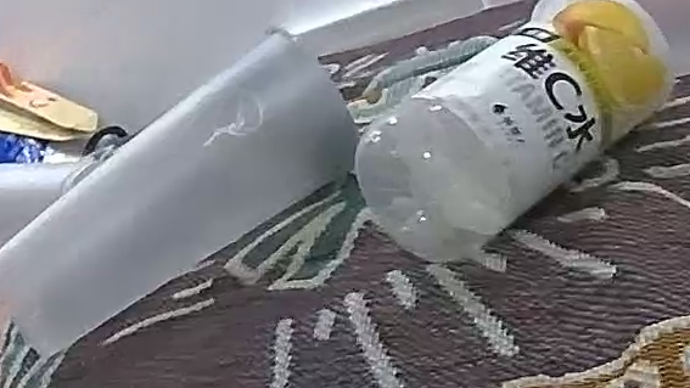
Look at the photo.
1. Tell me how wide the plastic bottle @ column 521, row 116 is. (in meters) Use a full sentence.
In reality, the plastic bottle @ column 521, row 116 is 0.058 m wide.
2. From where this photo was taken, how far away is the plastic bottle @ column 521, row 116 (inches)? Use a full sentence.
In camera coordinates, the plastic bottle @ column 521, row 116 has a depth of 12.6 in.
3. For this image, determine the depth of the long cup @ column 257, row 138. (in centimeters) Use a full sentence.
Relative to the camera, the long cup @ column 257, row 138 sits at a depth of 40.3 cm.
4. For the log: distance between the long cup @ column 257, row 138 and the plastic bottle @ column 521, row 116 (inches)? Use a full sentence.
In the real scene, the long cup @ column 257, row 138 and the plastic bottle @ column 521, row 116 are separated by 5.6 in, point to point.
